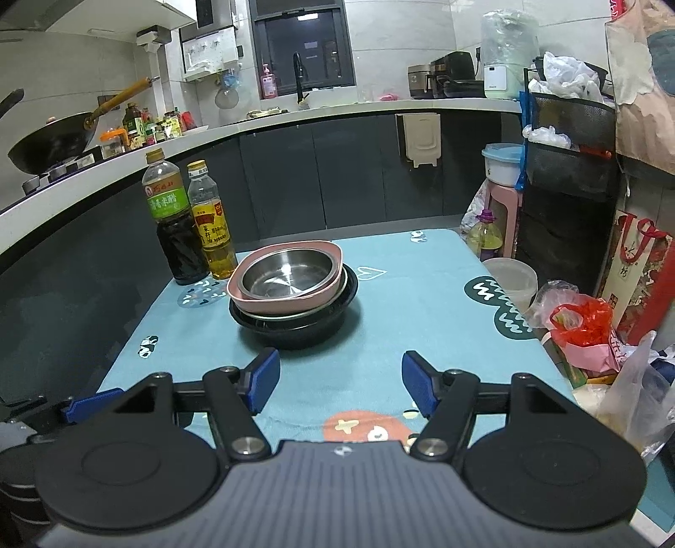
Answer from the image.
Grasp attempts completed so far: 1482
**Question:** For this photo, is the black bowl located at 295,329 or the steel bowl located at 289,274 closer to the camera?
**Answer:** The black bowl.

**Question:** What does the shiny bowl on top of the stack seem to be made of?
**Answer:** Stainless steel or similar metal

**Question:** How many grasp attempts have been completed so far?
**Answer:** So far, 1482 grasp attempts have been completed.

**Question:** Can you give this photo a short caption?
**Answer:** Robot gripper facing a kitchen table

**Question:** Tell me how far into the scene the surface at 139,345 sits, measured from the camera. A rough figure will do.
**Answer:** I'd say 398 mm.

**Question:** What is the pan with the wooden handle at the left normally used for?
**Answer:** Frying or stir-frying food

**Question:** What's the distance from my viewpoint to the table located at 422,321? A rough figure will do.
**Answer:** 381 mm, roughly.

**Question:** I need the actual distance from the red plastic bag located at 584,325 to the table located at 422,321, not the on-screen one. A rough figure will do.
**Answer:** Estimated: 686 mm.

